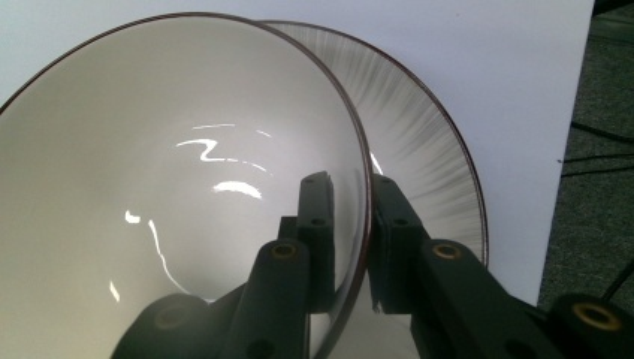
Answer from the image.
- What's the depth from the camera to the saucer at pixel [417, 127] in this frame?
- 137 mm
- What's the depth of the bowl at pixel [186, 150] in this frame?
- 139 mm
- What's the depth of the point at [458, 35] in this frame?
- 177 mm
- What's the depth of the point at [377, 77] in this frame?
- 144 mm
